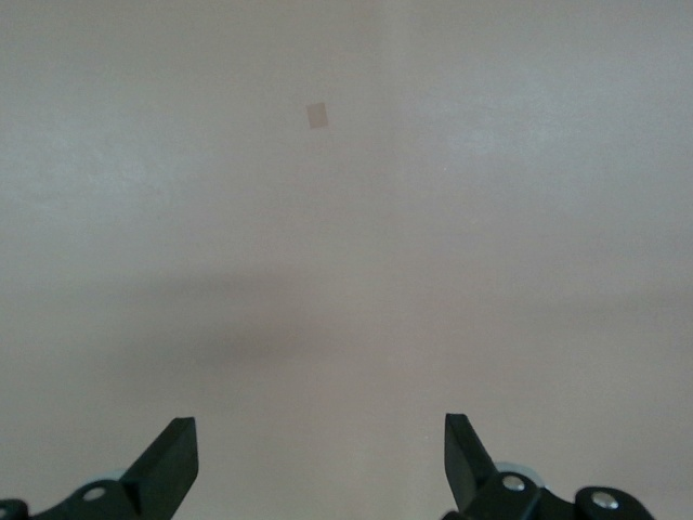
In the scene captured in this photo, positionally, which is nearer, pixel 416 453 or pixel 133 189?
pixel 133 189

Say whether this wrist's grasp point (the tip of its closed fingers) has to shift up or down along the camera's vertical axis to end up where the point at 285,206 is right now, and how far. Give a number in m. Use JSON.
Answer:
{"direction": "up", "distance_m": 0.139}

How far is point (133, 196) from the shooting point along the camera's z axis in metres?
0.553

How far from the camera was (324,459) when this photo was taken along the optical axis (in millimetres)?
627

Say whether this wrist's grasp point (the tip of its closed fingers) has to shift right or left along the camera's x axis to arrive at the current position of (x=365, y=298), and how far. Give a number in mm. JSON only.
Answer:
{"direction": "right", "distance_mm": 32}

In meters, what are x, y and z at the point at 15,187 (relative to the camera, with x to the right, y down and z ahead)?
(-0.445, -0.102, 0.554)

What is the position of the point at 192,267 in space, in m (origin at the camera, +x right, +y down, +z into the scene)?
(-0.215, 0.003, 0.570)

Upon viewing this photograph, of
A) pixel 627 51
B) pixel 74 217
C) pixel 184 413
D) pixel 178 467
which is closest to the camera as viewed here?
pixel 178 467

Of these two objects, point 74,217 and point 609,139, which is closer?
point 609,139

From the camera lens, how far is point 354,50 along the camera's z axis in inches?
20.09

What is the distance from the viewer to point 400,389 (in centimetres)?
60.1

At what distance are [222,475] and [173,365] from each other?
189 millimetres

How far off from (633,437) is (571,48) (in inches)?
21.42

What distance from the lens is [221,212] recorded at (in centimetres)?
55.5

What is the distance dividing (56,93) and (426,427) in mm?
670

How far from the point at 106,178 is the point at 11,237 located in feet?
0.533

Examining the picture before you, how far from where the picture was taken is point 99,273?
576 mm

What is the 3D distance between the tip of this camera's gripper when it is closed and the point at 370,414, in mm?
474

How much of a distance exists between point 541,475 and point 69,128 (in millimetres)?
818

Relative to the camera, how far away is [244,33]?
51.0cm

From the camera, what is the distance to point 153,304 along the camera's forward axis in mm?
583

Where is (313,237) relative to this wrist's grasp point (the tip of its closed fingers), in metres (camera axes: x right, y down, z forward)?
(-0.038, -0.098, 0.394)

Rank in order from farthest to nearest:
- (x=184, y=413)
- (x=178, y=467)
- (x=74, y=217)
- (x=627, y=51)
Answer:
(x=184, y=413) → (x=74, y=217) → (x=627, y=51) → (x=178, y=467)

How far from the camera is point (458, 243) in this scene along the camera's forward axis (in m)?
0.556

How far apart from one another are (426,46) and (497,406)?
0.495 metres

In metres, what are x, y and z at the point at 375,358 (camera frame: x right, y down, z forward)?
(0.036, 0.131, 0.592)

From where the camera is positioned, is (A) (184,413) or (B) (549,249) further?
(A) (184,413)
